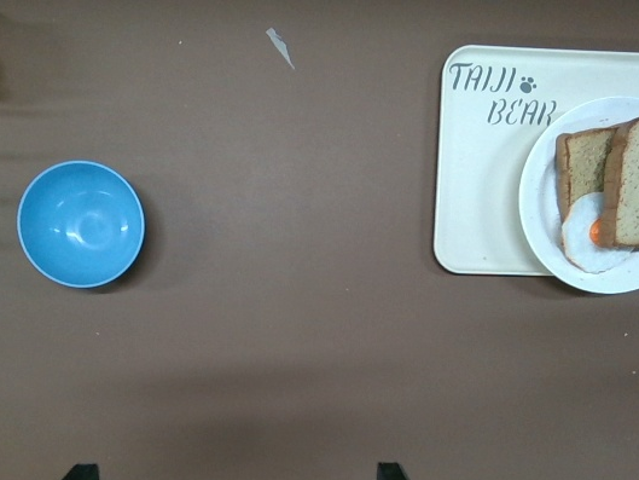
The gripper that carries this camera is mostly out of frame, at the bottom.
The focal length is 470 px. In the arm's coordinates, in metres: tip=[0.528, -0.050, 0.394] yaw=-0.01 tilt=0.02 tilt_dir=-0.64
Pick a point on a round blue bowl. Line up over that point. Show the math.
Round blue bowl: at (81, 218)
Going straight down, the gripper lands at: (254, 313)
Offset right in the picture ≈ -0.195 m
Offset up in the picture ≈ 0.117 m
Picture right, in the arm's axes = (cos(yaw), sin(yaw)) = (cos(-0.01), sin(-0.01)) = (1.000, -0.010)
Picture up, in the arm's axes = (-sin(yaw), cos(yaw)) = (0.010, 1.000)
Move = offset right × picture right + offset up × picture up = -0.195 × (1.000, -0.010) + 0.117 × (0.010, 1.000) = (-0.194, 0.119) m
Target = tip + move = (0.528, -0.050) + (-0.194, 0.119) = (0.334, 0.069) m
Length of the move = √((-0.194)² + 0.119²) = 0.228 m
Lined up already (within 0.02 m)? 0.228 ≥ 0.02, so no
